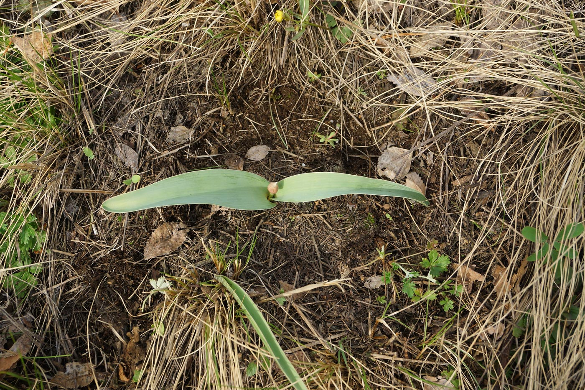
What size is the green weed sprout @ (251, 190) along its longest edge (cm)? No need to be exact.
Around 25 centimeters
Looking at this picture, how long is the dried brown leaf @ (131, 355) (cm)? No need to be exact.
Around 5 centimeters
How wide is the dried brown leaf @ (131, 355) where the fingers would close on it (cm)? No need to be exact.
Around 2 centimeters
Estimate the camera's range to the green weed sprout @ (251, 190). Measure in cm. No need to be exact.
Around 34 centimeters
